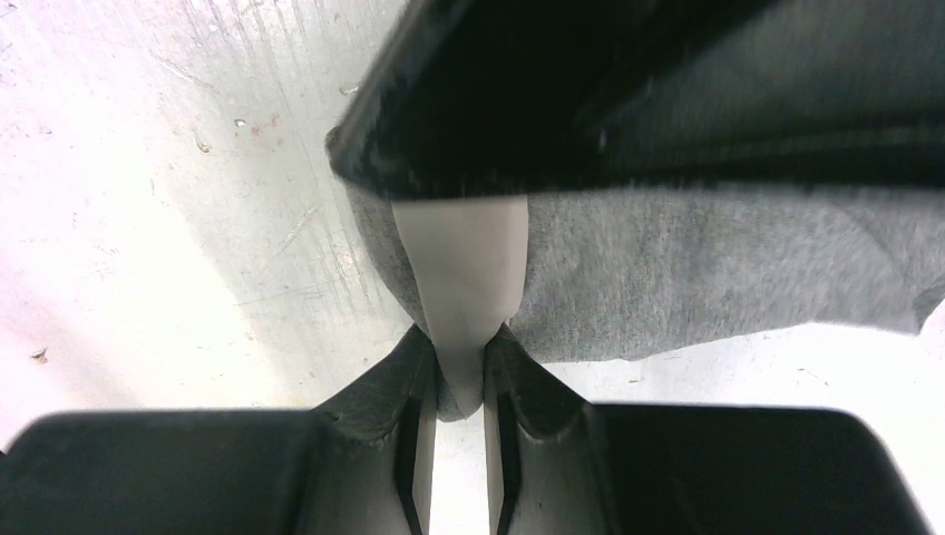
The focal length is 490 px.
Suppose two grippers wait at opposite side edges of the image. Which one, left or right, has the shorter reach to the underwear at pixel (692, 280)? right
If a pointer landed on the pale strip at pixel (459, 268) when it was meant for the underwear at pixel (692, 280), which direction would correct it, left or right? right
